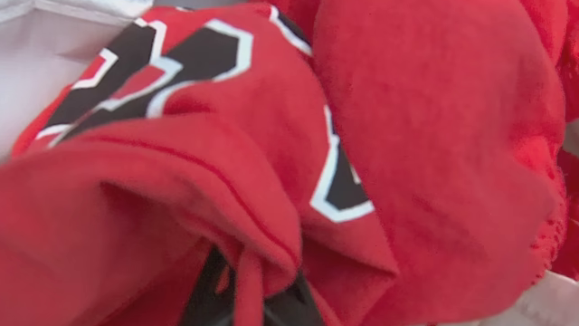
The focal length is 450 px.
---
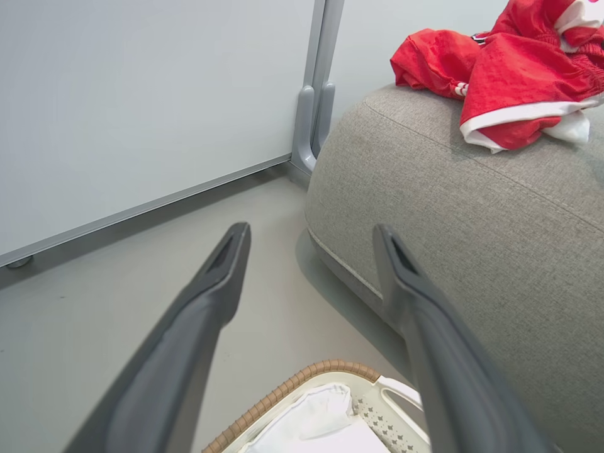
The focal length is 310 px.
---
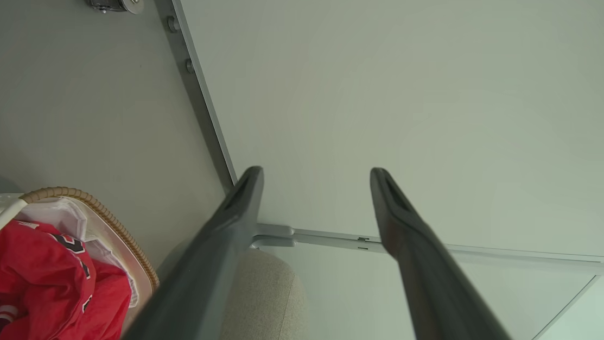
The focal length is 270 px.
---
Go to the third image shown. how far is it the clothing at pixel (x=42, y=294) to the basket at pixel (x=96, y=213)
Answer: About 0.108 m.
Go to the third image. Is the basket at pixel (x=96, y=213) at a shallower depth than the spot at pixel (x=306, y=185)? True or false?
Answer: True
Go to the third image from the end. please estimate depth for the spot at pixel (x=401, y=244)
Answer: The camera is 0.111 m from the spot at pixel (x=401, y=244).
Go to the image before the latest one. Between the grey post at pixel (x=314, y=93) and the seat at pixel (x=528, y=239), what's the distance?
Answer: About 0.535 m, straight-line.
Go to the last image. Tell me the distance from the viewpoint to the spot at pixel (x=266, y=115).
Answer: Roughly 0.674 m from the viewpoint.
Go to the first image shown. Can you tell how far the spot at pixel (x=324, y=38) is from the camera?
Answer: Somewhere near 0.119 m.
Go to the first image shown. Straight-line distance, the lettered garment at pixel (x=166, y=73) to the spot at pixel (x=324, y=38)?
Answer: Estimated: 0.042 m.
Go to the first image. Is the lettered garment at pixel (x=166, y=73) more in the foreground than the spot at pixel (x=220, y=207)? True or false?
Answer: False
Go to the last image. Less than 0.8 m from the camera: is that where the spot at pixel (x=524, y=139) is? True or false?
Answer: True
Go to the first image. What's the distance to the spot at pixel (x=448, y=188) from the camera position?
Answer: Its depth is about 0.110 m.
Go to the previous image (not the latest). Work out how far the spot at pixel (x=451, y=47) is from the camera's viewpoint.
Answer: I'd say 0.336 m.
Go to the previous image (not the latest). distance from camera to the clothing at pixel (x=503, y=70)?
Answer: It's about 0.277 m away.
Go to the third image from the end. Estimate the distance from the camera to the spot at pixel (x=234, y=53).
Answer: I'd say 0.103 m.
